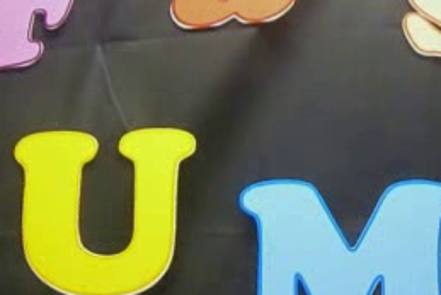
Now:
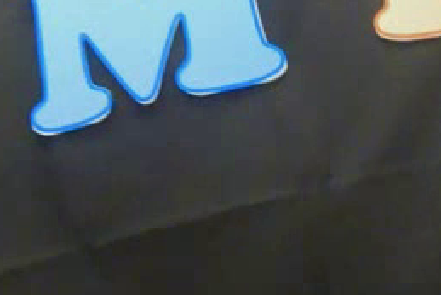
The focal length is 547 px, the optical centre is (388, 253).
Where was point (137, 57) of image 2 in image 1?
out of view
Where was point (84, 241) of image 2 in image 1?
out of view
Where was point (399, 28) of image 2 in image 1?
out of view
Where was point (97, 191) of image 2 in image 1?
out of view
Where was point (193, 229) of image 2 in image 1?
out of view
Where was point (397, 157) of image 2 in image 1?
out of view
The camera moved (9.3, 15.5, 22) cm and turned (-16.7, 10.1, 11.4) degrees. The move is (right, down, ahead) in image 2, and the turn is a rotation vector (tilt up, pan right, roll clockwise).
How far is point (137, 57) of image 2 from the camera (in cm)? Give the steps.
Match in image 1: out of view, so can't triangulate
Estimated depth ≈ 61.5 cm
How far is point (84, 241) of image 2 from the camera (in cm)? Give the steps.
Match in image 1: out of view, so can't triangulate
Estimated depth ≈ 64.5 cm
